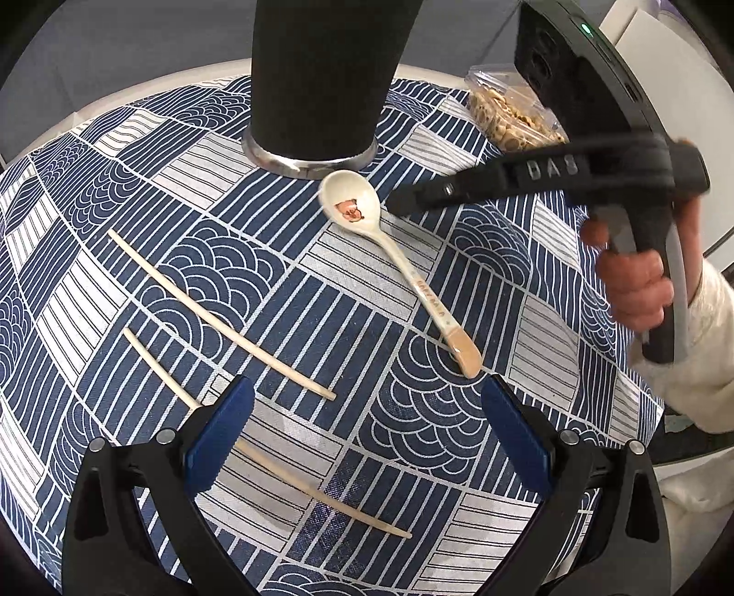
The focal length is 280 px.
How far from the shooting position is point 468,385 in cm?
15.5

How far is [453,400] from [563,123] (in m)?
0.180

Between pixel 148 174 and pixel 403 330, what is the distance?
231 mm

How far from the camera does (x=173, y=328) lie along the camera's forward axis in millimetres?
127

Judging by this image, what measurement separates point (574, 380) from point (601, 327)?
84 millimetres

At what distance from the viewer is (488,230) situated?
0.698ft

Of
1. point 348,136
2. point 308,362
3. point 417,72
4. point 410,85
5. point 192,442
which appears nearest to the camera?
point 192,442

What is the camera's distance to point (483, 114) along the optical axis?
289mm

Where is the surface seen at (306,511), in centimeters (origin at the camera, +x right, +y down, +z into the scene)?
(-2.9, 10.4, 10.7)

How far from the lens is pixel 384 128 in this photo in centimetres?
24.6

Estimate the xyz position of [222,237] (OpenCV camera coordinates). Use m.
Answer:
(-0.089, -0.038, 0.157)

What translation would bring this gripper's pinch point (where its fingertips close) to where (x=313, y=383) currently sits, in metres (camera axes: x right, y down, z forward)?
(-0.025, 0.007, 0.002)

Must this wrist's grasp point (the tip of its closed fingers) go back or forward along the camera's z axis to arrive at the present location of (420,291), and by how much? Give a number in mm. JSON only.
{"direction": "forward", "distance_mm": 39}

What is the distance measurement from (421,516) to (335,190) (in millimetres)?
205

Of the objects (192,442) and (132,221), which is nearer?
(192,442)

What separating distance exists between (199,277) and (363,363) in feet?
0.346

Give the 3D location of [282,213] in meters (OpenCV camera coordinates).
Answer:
(-0.054, -0.056, 0.174)

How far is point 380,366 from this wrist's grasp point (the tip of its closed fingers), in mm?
19

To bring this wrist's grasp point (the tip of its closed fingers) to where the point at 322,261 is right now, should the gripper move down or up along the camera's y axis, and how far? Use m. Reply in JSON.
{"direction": "up", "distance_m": 0.057}

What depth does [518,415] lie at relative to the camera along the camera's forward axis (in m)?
0.079

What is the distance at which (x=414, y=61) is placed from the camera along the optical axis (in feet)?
1.100

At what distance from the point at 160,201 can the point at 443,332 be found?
0.212m

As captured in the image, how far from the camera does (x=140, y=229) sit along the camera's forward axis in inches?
5.65

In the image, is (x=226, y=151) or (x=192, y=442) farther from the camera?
(x=226, y=151)

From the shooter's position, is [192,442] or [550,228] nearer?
[192,442]

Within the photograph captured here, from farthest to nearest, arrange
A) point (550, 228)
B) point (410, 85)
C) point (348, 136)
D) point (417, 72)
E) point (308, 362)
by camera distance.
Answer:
point (417, 72) → point (410, 85) → point (550, 228) → point (348, 136) → point (308, 362)

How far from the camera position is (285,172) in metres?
0.187
